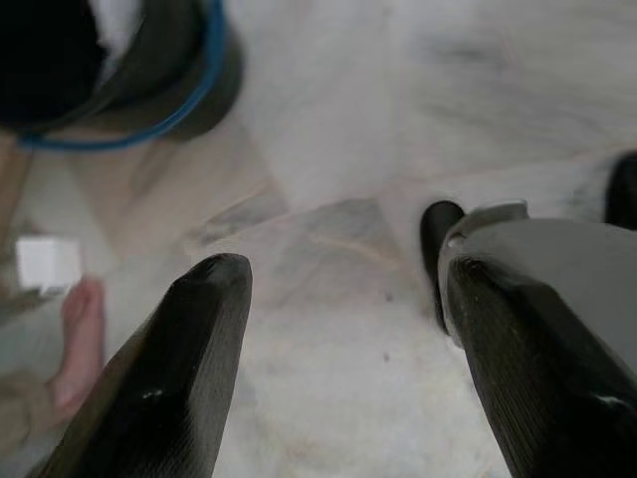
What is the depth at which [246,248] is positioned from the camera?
2.201 ft

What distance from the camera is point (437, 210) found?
0.572 m

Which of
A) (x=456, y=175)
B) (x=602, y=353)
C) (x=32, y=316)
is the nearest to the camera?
(x=602, y=353)

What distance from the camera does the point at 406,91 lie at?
582mm

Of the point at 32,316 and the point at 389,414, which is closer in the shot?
the point at 389,414

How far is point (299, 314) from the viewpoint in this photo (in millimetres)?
656

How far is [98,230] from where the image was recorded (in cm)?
78.0

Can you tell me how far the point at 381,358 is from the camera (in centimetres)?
63.0

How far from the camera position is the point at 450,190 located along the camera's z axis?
0.579 meters

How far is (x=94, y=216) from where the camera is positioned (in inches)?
30.83

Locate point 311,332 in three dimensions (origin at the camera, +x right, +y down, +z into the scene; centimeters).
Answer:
(-1.4, 15.4, 65.3)

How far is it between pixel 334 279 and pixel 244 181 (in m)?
0.218

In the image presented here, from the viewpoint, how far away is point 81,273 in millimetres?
786

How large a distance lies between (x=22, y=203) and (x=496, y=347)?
3.121 feet

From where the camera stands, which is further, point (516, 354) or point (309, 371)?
point (309, 371)

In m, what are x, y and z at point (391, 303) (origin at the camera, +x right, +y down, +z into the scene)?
(0.111, 0.101, 0.618)

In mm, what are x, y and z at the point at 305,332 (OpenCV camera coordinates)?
(-24, 154, 656)

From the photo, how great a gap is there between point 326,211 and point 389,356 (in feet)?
0.807

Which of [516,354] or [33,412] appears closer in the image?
[516,354]

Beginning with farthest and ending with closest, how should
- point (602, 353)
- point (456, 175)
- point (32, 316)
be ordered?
point (32, 316)
point (456, 175)
point (602, 353)

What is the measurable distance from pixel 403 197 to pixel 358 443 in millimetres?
404

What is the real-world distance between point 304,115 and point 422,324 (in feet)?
1.212

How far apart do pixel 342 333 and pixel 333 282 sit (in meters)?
0.083
